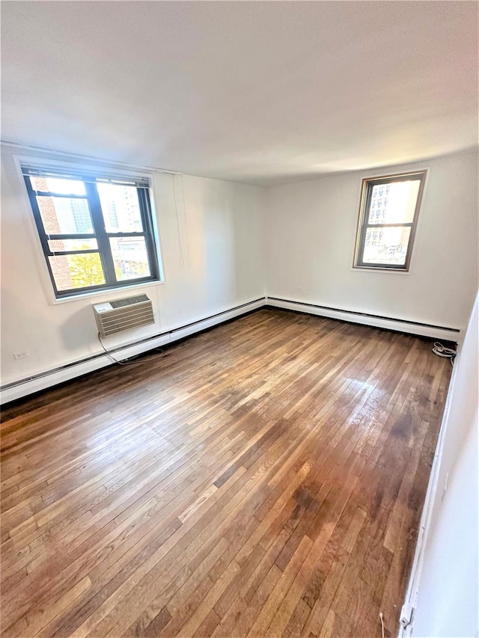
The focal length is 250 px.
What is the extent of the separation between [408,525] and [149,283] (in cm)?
343

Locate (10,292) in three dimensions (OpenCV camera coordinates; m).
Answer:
(-2.20, -0.26, 2.39)

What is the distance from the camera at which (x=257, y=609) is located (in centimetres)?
113

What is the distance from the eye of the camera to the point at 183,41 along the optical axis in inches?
40.3

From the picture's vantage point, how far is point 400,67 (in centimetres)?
123

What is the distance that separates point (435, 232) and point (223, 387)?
344 centimetres

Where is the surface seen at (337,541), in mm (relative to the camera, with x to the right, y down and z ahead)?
(537, 1227, 1371)

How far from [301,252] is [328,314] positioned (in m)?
1.27

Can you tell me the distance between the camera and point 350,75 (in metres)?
1.28

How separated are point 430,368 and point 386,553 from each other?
2.28 metres

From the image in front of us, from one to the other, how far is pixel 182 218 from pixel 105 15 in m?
2.80

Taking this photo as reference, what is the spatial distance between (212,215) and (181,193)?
0.65 m

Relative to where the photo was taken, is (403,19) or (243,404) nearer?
(403,19)

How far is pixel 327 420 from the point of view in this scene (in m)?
2.22

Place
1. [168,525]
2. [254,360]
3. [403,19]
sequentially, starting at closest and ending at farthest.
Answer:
[403,19] → [168,525] → [254,360]

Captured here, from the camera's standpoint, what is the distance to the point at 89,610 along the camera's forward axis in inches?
45.4

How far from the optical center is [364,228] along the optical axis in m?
3.96

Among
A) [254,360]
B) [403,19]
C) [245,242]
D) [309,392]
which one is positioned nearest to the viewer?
[403,19]

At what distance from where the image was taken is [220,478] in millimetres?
1736

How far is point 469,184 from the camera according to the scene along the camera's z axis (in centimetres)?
301

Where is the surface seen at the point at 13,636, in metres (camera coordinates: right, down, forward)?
(-0.98, 1.38, 1.08)

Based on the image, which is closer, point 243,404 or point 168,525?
point 168,525
